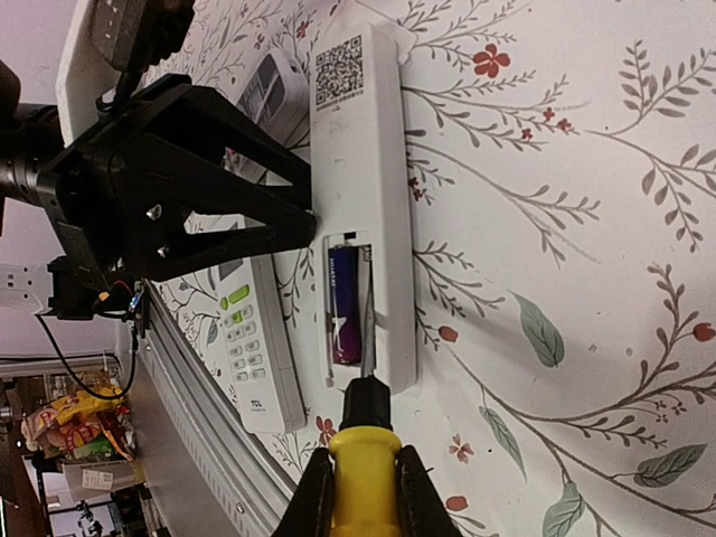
Question: How far apart, point to point, are the dark blue battery at [341, 302] and the white TCL remote at [257, 358]?
Answer: 85 mm.

Question: The point at [499, 398] from the point at [411, 58], distance?
Answer: 136 mm.

Question: Is the white TCL remote at [257, 358] nearer to the camera than the dark blue battery at [341, 302], or the other way round?
Answer: The dark blue battery.

Question: How far from the camera would you say the point at [671, 299] is?
Answer: 79 mm.

Question: Using depth, how far is the point at [671, 299] from the point at [143, 348]?
Answer: 578 mm.

Question: What's the camera depth reading for the point at [143, 348]?
Answer: 485 mm.

Question: Looking at this photo, what's the depth of the point at [150, 469]?
Answer: 573 mm.

